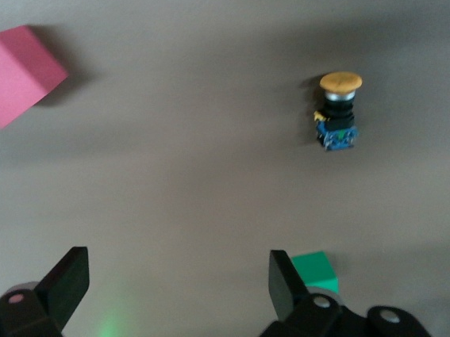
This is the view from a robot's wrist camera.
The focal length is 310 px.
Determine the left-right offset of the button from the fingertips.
Right: 0.154 meters
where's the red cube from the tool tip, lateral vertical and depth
Left: 0.147 meters, up: 0.117 meters, forward: 0.096 meters
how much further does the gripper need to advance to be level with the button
0.164 meters
